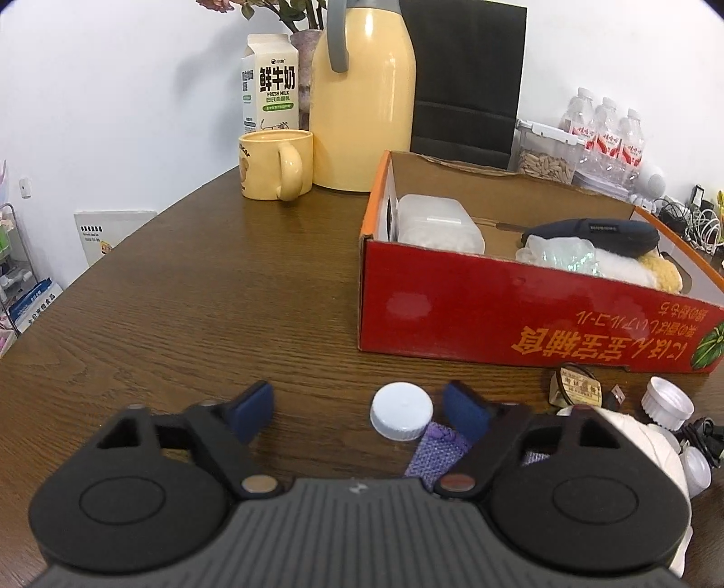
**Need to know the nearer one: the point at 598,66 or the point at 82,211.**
the point at 598,66

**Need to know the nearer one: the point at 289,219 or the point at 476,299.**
the point at 476,299

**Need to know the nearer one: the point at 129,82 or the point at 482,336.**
the point at 482,336

